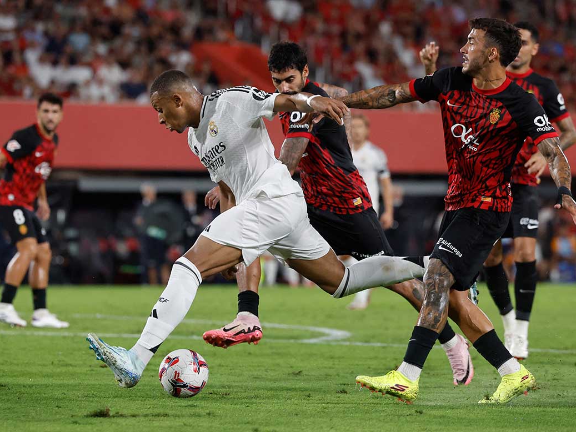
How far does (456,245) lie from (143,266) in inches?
1186

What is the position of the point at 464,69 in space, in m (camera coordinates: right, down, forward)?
(1.11, -0.92, 11.35)

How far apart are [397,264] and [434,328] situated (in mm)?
1818

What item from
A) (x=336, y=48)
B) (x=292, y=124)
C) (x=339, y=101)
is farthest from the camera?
(x=336, y=48)

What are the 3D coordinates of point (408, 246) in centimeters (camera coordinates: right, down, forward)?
(291, 73, 4373)

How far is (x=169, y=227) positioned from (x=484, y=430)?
32.3 metres

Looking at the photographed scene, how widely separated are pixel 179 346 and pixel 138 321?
5.47 metres

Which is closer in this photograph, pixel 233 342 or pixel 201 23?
pixel 233 342

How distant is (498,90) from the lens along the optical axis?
11.3 metres

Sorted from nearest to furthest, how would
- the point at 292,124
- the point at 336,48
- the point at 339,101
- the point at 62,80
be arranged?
the point at 339,101, the point at 292,124, the point at 62,80, the point at 336,48

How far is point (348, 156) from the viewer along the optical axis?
14167 millimetres

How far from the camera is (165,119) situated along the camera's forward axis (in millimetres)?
11637

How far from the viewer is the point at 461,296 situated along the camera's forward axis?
1182 cm

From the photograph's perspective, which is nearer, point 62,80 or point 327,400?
point 327,400

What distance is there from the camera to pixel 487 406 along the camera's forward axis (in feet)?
35.5

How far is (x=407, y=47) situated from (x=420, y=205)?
5.80 meters

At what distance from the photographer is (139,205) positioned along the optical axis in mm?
41951

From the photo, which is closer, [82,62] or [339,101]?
[339,101]

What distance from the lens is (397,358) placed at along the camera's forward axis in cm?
1545

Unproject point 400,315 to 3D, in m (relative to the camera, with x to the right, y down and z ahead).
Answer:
(1.53, 1.36, 24.68)

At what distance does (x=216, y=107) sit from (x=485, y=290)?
1002 inches

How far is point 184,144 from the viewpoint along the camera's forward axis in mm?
40676

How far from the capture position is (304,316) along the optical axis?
2422cm
